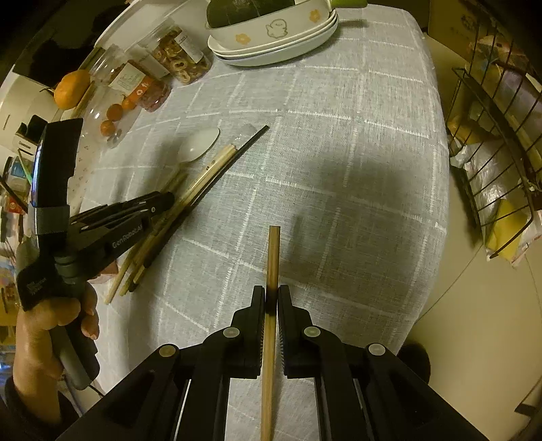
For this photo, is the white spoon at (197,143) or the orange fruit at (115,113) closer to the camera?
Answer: white spoon
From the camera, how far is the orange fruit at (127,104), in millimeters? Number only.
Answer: 278
